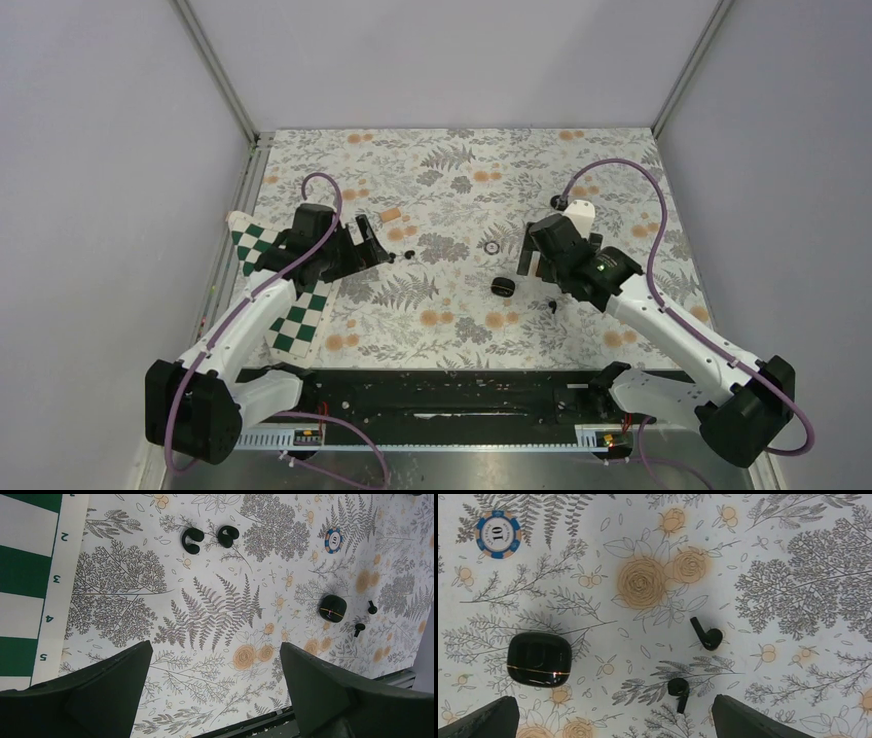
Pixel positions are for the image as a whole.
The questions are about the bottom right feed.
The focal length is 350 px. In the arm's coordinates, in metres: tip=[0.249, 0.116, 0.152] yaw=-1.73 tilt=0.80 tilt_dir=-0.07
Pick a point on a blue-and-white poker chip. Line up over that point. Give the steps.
Blue-and-white poker chip: at (496, 533)
Spot straight below the gripper: (633, 669)
Offset right in the image ≈ -0.116 m
Offset up in the image ≈ 0.116 m
Image right, in the arm's axes = (cos(yaw), sin(yaw)) = (cos(-1.73), sin(-1.73)) = (-0.159, -0.987)
Image up, in the arm's axes = (-sin(yaw), cos(yaw)) = (0.987, -0.159)
Move = offset right * image right + offset up * image up = -0.116 * (-0.159, -0.987) + 0.116 * (0.987, -0.159) = (0.133, 0.096) m
Goal = tip + move = (0.249, 0.116) + (0.133, 0.096) = (0.382, 0.212) m
Distance to move = sqrt(0.133^2 + 0.096^2) = 0.164 m
Lined up already (within 0.02 m)? 0.164 >= 0.02, so no
